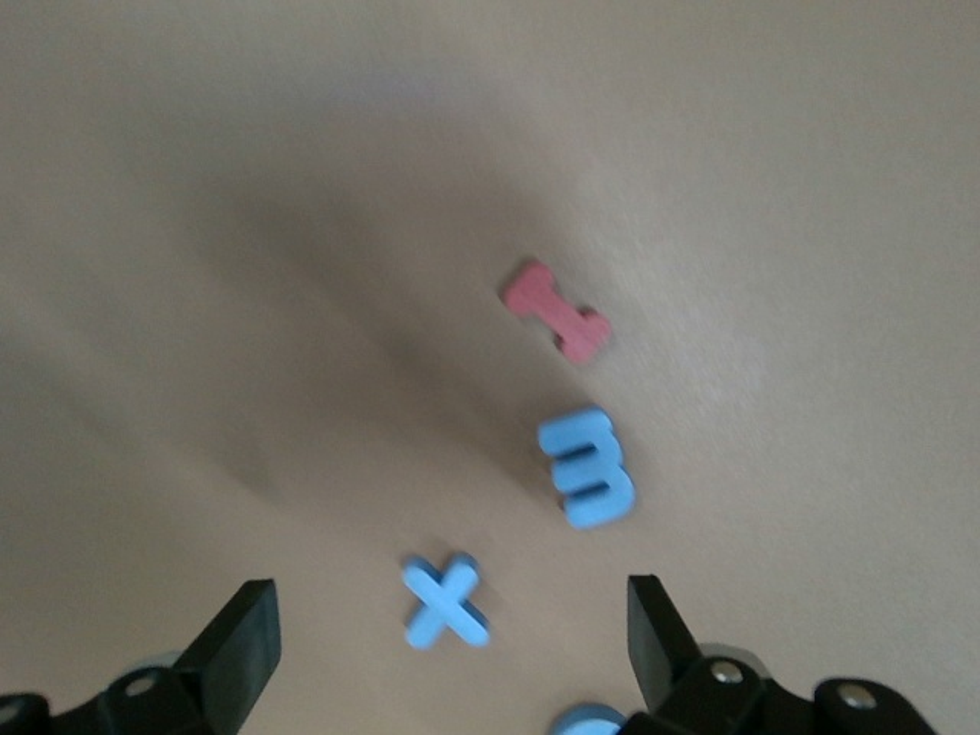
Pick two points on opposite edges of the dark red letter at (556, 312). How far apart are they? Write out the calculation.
Real size ≈ 3.4 cm
Endpoints: (516, 277), (598, 349)
Size in the image = √((598 - 516)² + (349 - 277)²) = 109 px
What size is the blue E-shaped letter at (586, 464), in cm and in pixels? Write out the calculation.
Real size ≈ 3.8 cm
Endpoints: (569, 415), (607, 522)
Size in the image = √((607 - 569)² + (522 - 415)²) = 114 px
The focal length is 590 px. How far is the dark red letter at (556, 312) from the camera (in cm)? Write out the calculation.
Depth = focal length · real size / size in the image = 590 · 3.4 / 109 = 18.4 cm
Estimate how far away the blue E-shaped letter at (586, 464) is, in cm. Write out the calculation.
Depth = focal length · real size / size in the image = 590 · 3.8 / 114 = 19.7 cm
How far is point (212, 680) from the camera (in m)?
0.11
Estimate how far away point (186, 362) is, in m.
0.20
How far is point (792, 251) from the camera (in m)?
0.18
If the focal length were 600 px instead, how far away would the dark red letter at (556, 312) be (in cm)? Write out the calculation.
Depth = focal length · real size / size in the image = 600 · 3.4 / 109 = 18.7 cm
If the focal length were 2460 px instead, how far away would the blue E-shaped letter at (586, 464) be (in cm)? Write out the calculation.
Depth = focal length · real size / size in the image = 2460 · 3.8 / 114 = 82.0 cm
